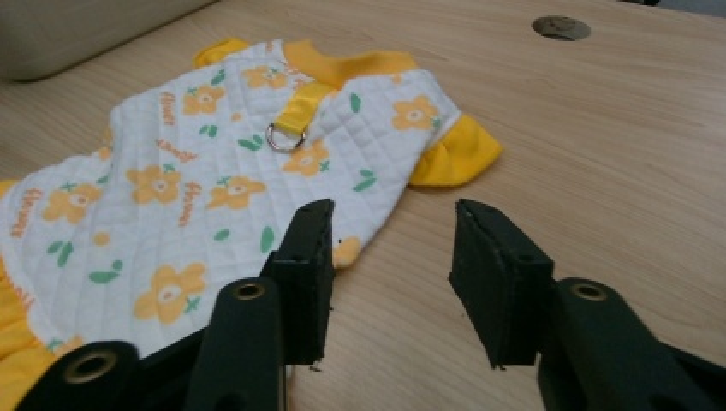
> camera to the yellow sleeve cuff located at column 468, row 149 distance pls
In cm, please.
20.9 centimeters.
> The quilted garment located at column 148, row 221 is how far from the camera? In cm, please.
18.5 centimeters.
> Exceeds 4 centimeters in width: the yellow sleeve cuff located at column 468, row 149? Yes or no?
No.
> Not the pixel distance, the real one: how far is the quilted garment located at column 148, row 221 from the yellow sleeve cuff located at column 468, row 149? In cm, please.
17.3 centimeters.
